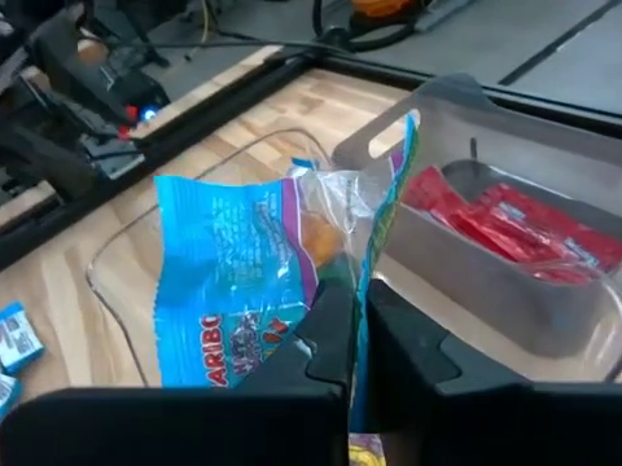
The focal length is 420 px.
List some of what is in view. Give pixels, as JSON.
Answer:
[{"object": "blue crinkly candy packet", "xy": [241, 291]}]

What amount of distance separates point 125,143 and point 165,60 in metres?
3.666

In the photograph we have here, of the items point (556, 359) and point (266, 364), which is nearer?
point (266, 364)

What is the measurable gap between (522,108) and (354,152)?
7.23 inches

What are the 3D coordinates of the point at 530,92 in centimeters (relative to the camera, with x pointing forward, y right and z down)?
(38.6, 20.6, -13.2)

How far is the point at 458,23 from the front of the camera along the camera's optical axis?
2.491 m

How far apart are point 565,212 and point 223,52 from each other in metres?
3.545

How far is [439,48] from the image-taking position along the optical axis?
7.724ft

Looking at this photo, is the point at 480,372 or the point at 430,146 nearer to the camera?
the point at 480,372

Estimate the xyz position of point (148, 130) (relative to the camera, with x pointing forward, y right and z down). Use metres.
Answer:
(0.623, -0.237, -0.151)

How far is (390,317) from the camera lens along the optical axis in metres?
0.082

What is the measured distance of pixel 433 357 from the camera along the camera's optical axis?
2.59 inches

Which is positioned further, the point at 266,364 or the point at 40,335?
the point at 40,335

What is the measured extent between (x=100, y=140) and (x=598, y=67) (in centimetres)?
202.4

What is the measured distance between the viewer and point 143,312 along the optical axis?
37.6cm

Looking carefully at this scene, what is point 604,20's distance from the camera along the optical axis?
79.24 inches

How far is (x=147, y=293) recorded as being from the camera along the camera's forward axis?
393 mm

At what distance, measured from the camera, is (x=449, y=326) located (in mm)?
270
